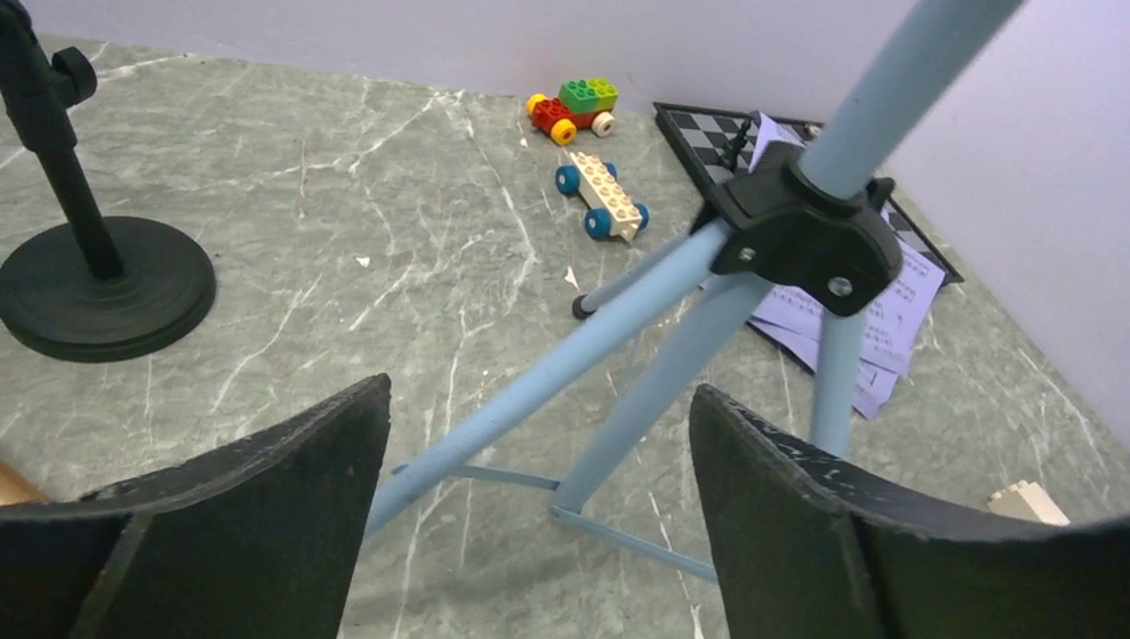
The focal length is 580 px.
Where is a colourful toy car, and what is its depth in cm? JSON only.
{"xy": [573, 109], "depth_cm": 64.2}
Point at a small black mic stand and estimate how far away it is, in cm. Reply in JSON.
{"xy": [100, 280], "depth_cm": 36.0}
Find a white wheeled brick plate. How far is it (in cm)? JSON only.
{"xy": [606, 199], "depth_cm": 56.2}
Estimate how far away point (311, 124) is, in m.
0.54
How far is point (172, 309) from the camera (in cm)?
36.7
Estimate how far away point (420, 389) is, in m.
0.41
